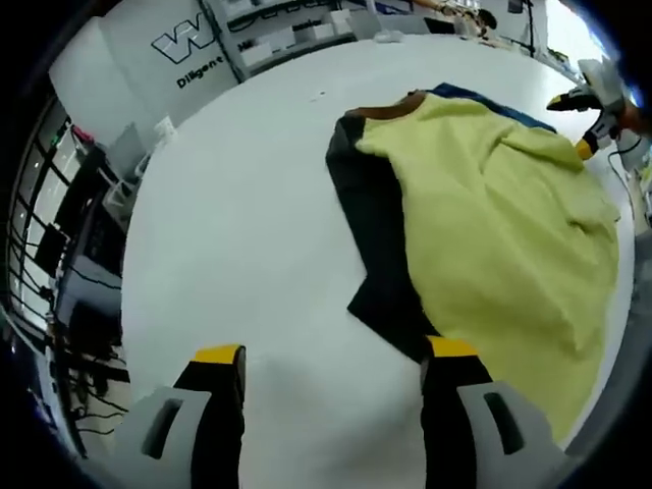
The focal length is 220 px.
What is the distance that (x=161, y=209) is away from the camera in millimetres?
291

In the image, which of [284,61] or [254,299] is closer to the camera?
[254,299]

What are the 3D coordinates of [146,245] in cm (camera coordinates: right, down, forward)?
(-29.7, 0.1, 25.6)

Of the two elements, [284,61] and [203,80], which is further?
[284,61]

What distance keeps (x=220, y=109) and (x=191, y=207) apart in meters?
0.44

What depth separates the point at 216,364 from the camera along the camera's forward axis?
0.07 m

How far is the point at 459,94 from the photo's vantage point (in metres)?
0.22

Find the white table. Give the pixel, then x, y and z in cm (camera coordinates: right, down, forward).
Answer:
(245, 234), at (-8.3, -0.9, 20.0)

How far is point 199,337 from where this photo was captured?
0.16 metres

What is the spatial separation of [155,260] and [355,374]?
0.29 m

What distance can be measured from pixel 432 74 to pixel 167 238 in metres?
0.57

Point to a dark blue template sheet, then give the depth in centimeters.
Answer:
(372, 220), 16.6 centimeters

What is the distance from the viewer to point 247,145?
0.29 metres

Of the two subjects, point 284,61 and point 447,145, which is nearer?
point 447,145

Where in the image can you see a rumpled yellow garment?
(500,234)

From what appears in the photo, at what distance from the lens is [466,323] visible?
11.1 centimetres

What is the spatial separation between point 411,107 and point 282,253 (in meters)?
0.24

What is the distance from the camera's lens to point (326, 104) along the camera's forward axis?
30.3 centimetres

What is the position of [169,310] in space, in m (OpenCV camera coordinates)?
(-0.176, 0.072, 0.182)

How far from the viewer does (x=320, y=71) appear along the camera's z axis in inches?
17.16

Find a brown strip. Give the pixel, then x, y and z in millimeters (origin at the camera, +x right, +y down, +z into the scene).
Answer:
(393,110), at (80, -169, 229)
